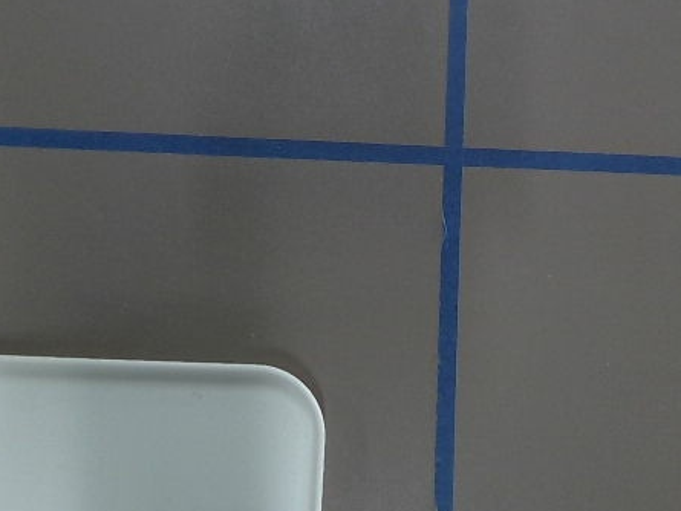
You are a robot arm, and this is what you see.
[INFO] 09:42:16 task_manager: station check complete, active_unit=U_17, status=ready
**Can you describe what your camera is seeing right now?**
I see a flat grey-brown surface with two blue lines crossing at roughly a right angle. In the lower left corner is part of a pale, whitish tray-like object with a raised rim and a rounded corner.

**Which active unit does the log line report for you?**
U_17

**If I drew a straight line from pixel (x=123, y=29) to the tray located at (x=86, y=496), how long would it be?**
Just about 24 cm.

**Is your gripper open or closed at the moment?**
I can't tell, because no part of my gripper is visible in this view.

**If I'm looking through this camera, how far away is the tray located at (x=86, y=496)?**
It's 36 cm away.

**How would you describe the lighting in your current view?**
The lighting is rather dim, though the main shapes are still easy to see.

